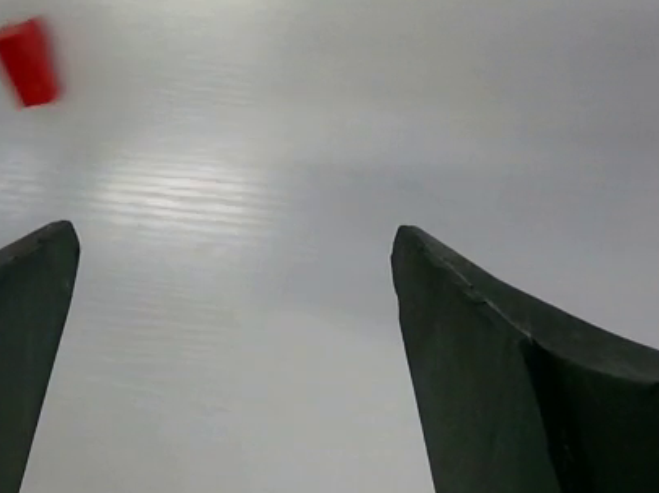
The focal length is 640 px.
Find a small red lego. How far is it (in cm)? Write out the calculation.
Position in the image: (23, 49)
Endpoints: (16, 24), (36, 104)
Apparent size = √((36 - 16)² + (104 - 24)²) = 82 px
Physical size ≈ 3.3 cm
Depth = focal length · physical size / apparent size = 640 · 3.3 / 82 = 25.8 cm
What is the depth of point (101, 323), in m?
0.29
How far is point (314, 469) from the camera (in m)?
0.30
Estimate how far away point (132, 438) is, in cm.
30.8
